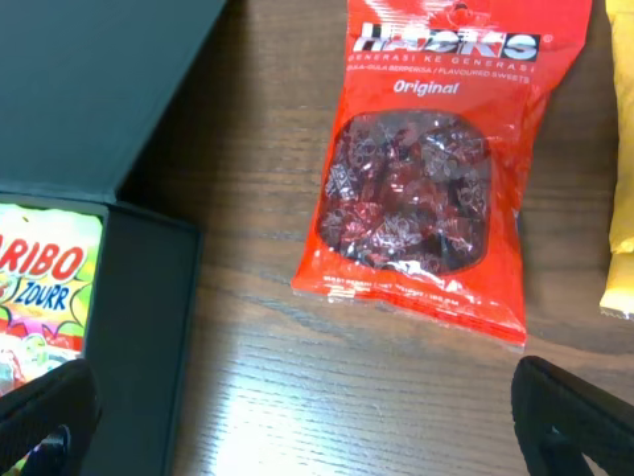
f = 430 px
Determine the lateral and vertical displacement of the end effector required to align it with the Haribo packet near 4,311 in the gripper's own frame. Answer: Left: 176 mm, down: 75 mm
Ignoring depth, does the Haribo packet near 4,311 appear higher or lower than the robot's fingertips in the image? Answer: Higher
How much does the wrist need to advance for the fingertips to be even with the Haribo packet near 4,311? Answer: Approx. 140 mm
